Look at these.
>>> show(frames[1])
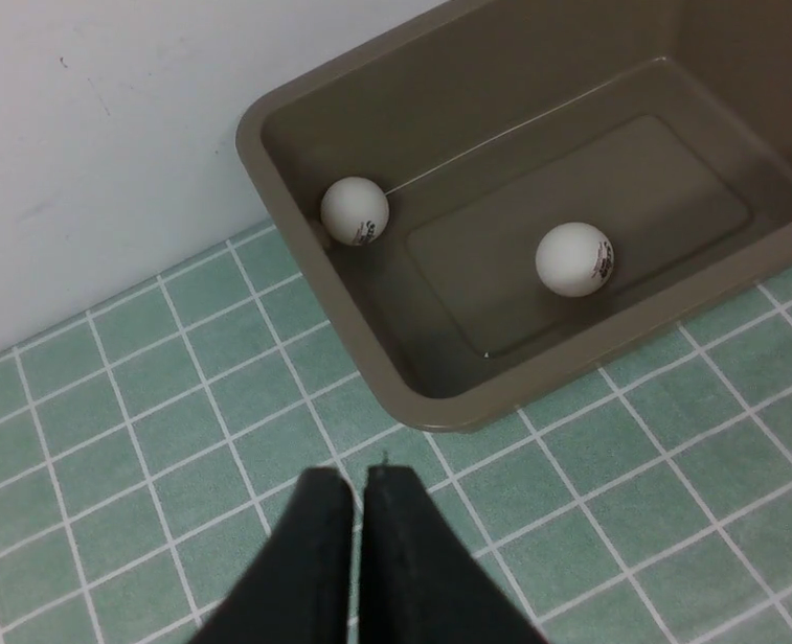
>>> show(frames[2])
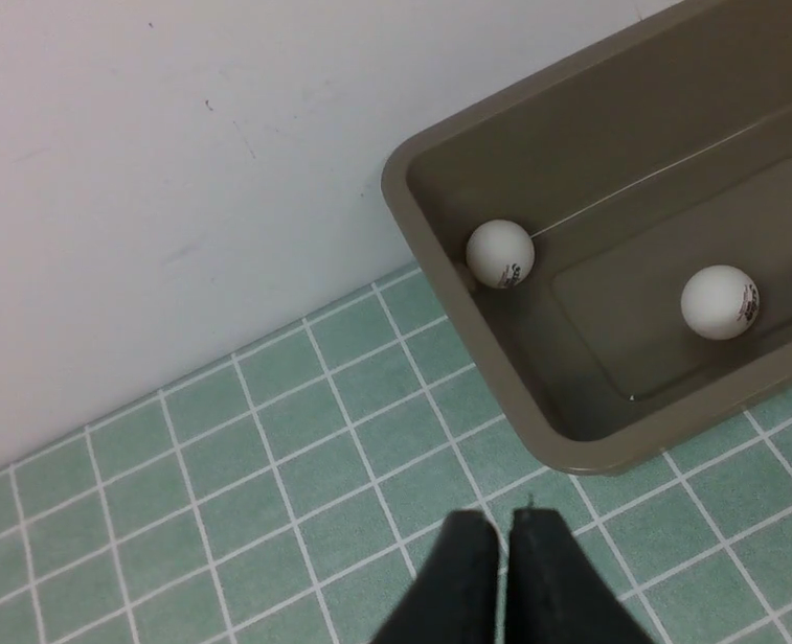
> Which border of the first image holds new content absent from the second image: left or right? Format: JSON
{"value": "right"}
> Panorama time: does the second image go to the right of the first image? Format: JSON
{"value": "no"}
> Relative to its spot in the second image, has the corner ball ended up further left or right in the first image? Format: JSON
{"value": "left"}
